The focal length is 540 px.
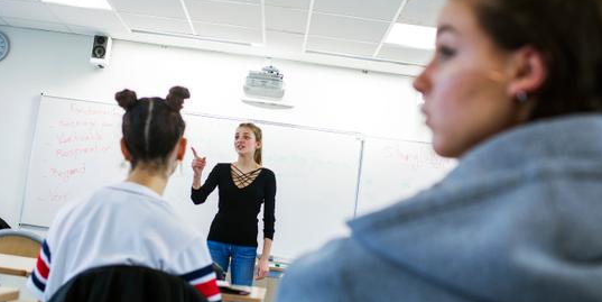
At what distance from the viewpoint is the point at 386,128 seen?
203 inches

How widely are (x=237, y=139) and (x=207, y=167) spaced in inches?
57.8

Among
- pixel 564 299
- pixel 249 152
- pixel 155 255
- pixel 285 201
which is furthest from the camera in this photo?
pixel 285 201

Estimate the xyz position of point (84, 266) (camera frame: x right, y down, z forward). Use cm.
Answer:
(-47, 25, 118)

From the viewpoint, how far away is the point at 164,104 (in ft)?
5.11

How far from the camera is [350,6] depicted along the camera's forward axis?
3.85 meters

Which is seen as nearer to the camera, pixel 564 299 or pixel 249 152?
pixel 564 299

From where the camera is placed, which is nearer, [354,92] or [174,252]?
[174,252]

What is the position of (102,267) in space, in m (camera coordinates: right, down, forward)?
(-0.38, 0.23, 1.05)

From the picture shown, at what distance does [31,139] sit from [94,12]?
1.41m

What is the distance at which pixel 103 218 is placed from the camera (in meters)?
1.21

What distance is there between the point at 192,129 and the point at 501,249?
4754 millimetres

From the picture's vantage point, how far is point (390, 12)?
3.88 meters

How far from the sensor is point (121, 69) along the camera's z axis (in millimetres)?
5163

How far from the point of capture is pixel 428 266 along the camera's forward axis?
1.21 ft

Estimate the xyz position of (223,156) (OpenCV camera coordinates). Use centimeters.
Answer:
(-71, 5, 493)

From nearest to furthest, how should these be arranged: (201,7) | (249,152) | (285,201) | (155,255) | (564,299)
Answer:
(564,299) < (155,255) < (249,152) < (201,7) < (285,201)

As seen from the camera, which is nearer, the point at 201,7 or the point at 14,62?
the point at 201,7

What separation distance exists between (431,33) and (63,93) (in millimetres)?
3390

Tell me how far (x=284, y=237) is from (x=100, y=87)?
2.24 m

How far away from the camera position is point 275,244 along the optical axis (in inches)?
192

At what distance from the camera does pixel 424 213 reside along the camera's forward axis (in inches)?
15.2

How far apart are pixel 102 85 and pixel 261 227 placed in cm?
204
